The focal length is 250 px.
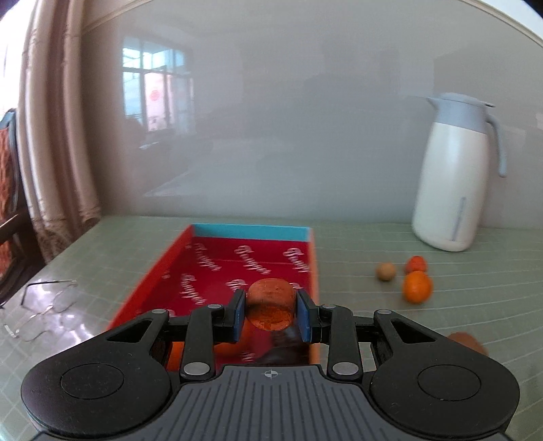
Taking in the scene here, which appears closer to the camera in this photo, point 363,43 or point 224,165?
point 363,43

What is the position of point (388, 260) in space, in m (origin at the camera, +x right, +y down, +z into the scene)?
(0.177, 0.040, 0.354)

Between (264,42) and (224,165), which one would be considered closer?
(264,42)

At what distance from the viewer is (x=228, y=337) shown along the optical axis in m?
0.097

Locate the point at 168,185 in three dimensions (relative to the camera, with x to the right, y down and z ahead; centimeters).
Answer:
(-23.2, -10.9, 53.4)

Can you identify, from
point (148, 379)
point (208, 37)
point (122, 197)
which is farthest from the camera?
point (122, 197)

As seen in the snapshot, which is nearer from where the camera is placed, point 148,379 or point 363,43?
point 148,379

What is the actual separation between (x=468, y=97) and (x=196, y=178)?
53.7 centimetres

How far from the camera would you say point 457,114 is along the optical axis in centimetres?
27.9

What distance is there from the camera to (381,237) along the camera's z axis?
0.415 meters

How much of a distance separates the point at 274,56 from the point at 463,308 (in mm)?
506

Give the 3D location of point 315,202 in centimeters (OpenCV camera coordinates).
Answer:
(8.9, -6.3, 50.0)

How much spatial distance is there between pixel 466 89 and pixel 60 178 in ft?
3.095

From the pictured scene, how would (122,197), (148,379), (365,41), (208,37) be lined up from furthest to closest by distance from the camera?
1. (122,197)
2. (208,37)
3. (365,41)
4. (148,379)

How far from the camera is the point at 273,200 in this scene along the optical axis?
0.512m

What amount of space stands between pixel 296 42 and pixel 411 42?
8.88 inches

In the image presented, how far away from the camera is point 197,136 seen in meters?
0.478

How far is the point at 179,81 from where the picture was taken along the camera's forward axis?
1.407ft

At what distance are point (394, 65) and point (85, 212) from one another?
760mm

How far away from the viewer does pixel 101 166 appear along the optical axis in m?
0.538

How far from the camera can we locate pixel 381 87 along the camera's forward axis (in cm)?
37.9

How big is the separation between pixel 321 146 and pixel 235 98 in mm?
188

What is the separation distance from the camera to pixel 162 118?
46.9cm
